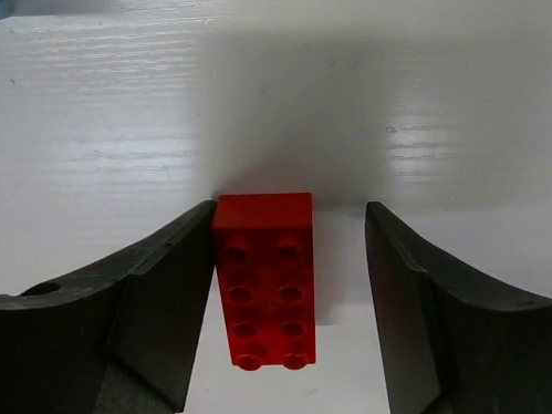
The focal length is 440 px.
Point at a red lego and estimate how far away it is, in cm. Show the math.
Position in the image: (261, 233)
Endpoints: (219, 283), (313, 280)
Span in pixels = sqrt((313 - 219)^2 + (283 - 280)^2) = 94 px
Actual span ≈ 3.0 cm
Distance = focal length * actual span / span in pixels = 440 * 3.0 / 94 = 14.0 cm
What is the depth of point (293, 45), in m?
0.12
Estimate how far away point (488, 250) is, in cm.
15.8
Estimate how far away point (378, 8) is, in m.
0.12
